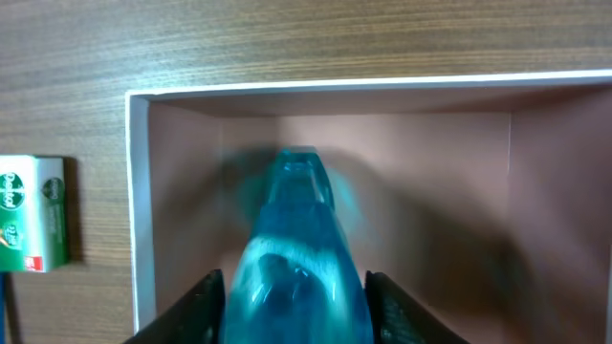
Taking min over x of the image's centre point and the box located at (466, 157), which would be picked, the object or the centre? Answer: The centre
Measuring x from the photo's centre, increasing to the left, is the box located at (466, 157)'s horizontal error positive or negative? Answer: Negative
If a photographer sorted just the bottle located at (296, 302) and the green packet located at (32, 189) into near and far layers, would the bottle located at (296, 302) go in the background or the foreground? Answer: The foreground
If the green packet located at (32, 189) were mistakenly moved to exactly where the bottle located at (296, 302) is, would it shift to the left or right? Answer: Right
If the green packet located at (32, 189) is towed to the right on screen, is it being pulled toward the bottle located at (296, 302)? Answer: Yes
